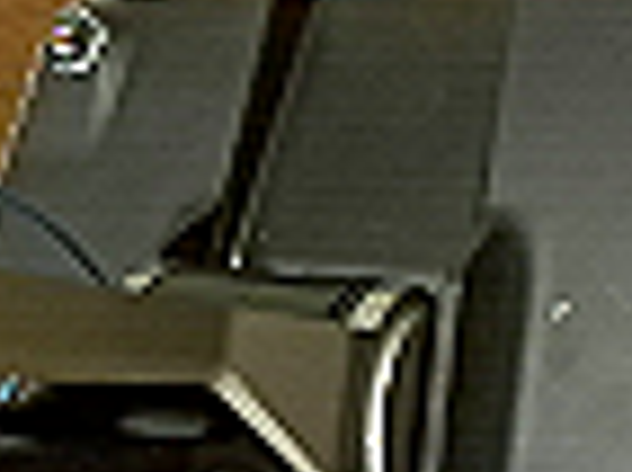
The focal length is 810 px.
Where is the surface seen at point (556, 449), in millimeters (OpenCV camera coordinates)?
(124, 111, 404)

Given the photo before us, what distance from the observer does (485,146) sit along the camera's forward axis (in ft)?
1.671

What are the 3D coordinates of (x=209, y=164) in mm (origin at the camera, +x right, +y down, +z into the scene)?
(-72, -50, 578)

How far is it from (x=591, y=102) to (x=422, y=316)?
165 mm

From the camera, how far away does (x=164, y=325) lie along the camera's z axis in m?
0.292

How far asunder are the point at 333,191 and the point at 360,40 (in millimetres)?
125

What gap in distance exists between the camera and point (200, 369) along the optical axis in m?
0.309

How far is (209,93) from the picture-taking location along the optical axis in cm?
60.0

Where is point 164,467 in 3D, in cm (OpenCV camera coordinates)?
(-5.7, 8.9, 32.2)

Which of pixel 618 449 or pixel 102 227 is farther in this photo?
pixel 102 227

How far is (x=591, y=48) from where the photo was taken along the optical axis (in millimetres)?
459

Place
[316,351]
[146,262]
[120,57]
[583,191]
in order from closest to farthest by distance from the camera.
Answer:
1. [316,351]
2. [583,191]
3. [146,262]
4. [120,57]

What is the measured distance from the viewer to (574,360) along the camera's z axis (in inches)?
16.24

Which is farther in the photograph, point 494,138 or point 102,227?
point 102,227

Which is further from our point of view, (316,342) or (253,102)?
(253,102)

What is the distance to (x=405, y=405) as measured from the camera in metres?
0.390

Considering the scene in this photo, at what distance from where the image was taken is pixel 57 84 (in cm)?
68.2

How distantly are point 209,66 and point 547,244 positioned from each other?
298 mm

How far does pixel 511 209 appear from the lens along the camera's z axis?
452 millimetres

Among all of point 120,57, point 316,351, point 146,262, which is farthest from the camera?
point 120,57

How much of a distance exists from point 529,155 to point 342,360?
17.7cm

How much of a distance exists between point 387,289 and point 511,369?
0.276 feet

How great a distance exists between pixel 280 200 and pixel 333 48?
12.6 centimetres
